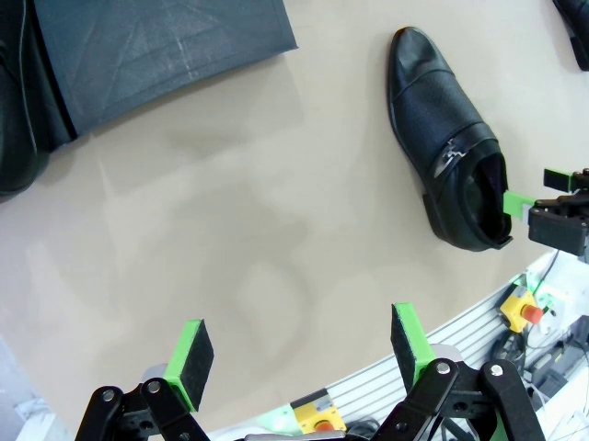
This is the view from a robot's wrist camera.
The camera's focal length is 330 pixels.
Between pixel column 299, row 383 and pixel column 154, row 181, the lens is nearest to pixel column 154, row 181.
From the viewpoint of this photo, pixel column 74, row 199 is twelve inches away.
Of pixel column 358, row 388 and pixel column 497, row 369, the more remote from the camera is pixel column 358, row 388.
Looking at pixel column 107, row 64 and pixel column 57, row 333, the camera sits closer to pixel column 107, row 64.
